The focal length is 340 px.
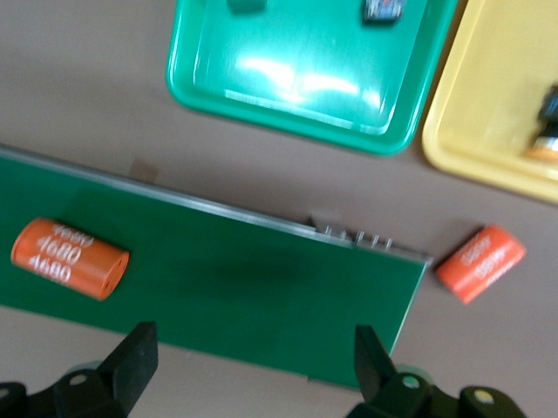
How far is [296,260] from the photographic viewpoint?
317 millimetres

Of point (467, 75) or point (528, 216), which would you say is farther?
point (528, 216)

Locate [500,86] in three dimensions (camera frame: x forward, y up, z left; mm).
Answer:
(346, 129, -228)

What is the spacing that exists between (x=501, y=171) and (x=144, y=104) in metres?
0.380

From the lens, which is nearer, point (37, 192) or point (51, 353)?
point (37, 192)

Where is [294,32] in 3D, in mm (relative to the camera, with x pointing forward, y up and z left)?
(337, 179, -13)

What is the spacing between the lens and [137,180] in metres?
0.372

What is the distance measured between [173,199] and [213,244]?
5.4 cm

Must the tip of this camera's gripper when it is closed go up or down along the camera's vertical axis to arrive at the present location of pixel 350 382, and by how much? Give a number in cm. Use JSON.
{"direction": "down", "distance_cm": 12.0}

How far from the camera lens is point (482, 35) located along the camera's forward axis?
335mm

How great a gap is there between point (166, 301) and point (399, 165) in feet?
0.917

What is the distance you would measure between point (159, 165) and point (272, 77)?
0.153m

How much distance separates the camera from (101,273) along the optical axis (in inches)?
11.55

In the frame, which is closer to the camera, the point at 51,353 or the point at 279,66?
the point at 279,66

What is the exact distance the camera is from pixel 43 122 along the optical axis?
358 mm

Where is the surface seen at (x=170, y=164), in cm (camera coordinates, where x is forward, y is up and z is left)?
(36.7, 5.1, 12.1)

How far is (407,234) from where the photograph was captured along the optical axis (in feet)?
1.258

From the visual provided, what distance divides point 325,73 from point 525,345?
0.407 meters

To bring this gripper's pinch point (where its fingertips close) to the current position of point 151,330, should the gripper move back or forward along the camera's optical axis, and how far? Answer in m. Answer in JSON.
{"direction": "back", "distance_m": 0.021}

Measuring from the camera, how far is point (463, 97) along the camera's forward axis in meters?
0.349

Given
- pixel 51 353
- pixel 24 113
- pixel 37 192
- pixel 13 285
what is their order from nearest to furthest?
pixel 37 192, pixel 13 285, pixel 24 113, pixel 51 353

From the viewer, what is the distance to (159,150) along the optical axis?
1.194 feet

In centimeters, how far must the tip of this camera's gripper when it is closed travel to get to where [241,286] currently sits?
16.3

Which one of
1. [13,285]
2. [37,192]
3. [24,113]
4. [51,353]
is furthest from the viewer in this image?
[51,353]

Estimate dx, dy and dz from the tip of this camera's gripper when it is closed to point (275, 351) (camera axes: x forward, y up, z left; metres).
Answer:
(0.176, -0.083, -0.005)

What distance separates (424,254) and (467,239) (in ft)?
0.171

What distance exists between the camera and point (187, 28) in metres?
0.321
